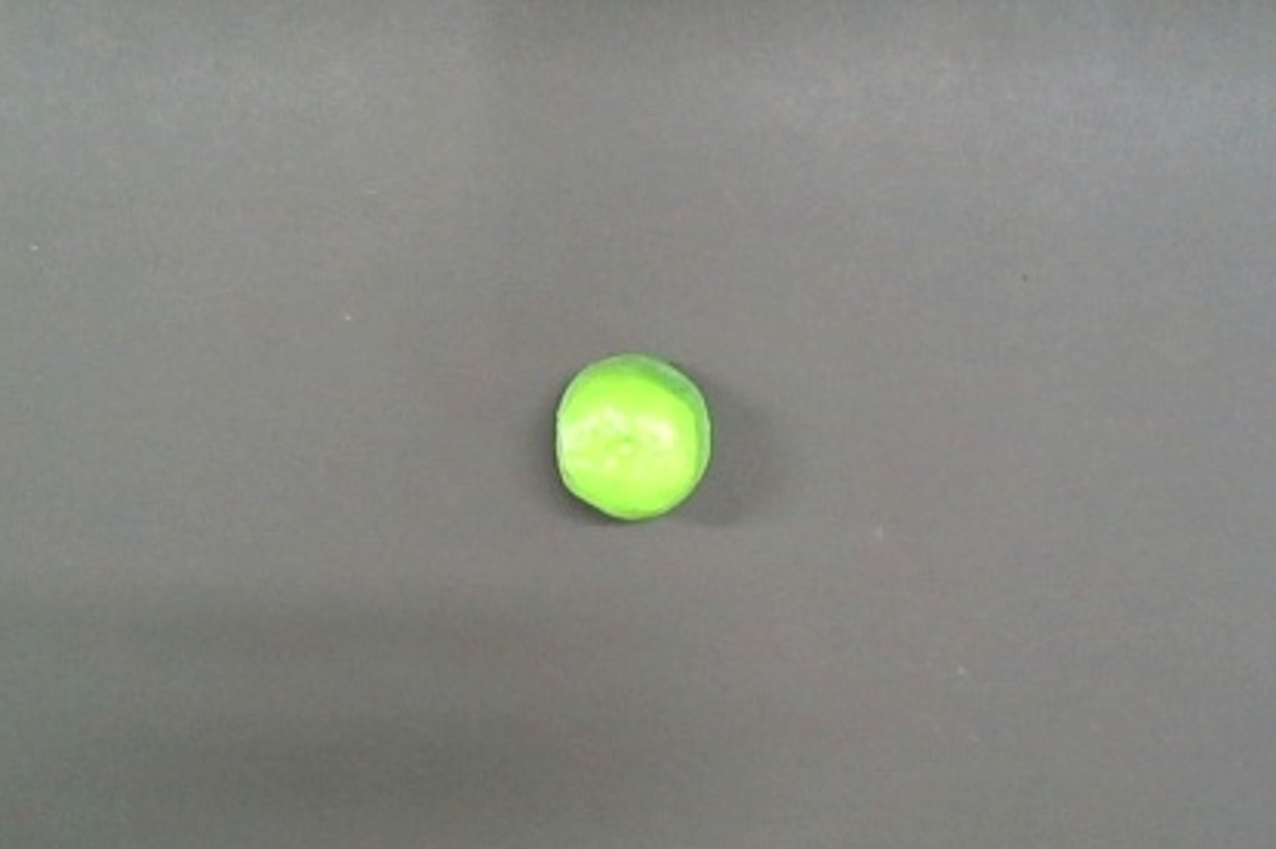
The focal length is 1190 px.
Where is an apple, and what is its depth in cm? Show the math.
Position in the image: (631, 441)
Opposite edges: (633, 355), (633, 521)
Span in pixels = 521 − 355 = 166 px
Real span ≈ 7.8 cm
Distance from the camera = focal length × real span ÷ span in pixels = 1190 × 7.8 ÷ 166 = 55.9 cm
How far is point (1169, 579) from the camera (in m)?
0.609
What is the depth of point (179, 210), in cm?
59.5
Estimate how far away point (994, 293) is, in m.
0.586
